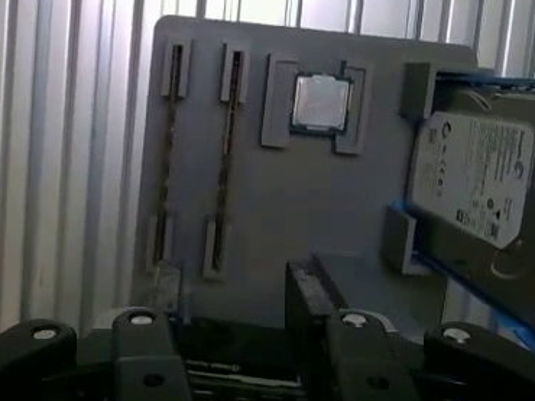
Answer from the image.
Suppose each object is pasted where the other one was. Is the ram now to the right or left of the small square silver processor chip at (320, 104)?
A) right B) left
A)
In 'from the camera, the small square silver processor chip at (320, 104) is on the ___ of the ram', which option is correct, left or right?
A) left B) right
B)
